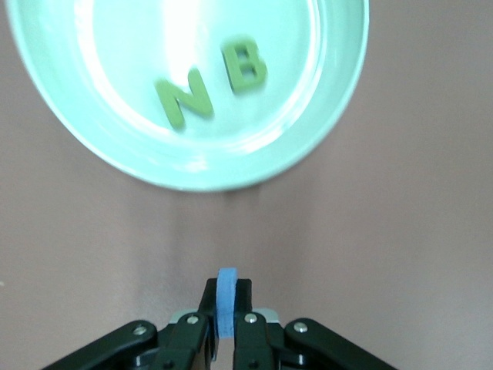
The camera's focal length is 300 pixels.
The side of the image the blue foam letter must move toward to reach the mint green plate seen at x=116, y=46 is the left.
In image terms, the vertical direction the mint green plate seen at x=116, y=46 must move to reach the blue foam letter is down.
